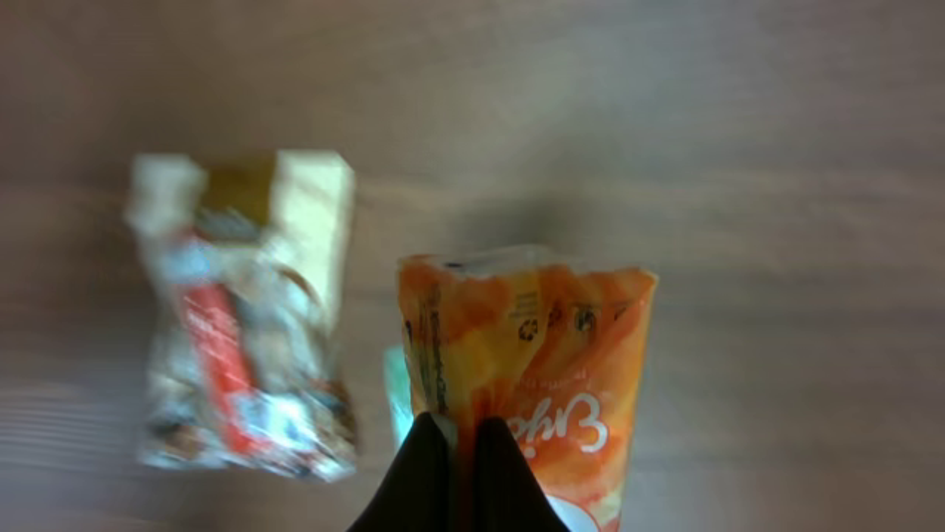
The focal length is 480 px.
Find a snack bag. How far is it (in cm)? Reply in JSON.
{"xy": [238, 223], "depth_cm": 31.2}
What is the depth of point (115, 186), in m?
0.35
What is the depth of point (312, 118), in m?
0.31
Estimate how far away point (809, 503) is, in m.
0.30
